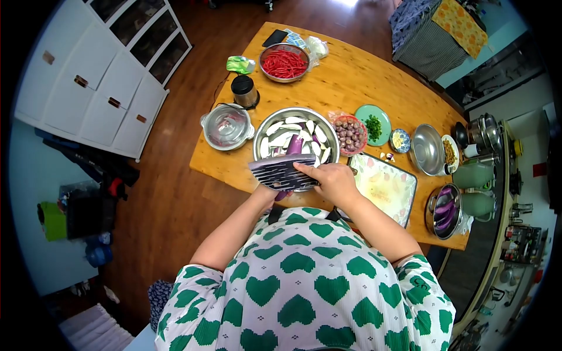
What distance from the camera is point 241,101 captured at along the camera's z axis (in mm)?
686

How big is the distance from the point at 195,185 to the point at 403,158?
1525 mm

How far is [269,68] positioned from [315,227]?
2.231 feet

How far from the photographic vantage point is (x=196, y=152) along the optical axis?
696 mm

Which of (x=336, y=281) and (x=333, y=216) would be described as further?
(x=333, y=216)

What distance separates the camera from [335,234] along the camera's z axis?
1.085ft

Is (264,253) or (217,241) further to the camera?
(217,241)

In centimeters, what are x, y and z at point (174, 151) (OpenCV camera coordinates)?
(-102.2, -14.8, 142.2)

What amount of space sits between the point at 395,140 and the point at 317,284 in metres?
0.749

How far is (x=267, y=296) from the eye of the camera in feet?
0.594

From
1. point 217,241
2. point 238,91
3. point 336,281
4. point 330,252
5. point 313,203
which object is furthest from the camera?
point 313,203

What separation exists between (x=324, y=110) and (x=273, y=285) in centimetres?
69.4

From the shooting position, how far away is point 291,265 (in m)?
0.227

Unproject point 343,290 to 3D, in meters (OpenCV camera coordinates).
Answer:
(0.076, 0.163, 0.191)

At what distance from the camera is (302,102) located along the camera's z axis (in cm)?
74.4

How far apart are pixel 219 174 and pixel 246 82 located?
0.374 metres

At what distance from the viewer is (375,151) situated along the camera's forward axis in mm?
732

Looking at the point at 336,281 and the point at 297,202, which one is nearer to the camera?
the point at 336,281

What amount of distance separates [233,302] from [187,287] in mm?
106

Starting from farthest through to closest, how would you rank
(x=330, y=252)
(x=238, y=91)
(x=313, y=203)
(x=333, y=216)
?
(x=313, y=203) > (x=238, y=91) > (x=333, y=216) > (x=330, y=252)

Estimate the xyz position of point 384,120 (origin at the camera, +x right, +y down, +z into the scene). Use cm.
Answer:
(45.4, -21.7, 73.6)

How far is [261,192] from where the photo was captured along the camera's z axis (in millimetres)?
417

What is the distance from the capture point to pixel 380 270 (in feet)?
0.730
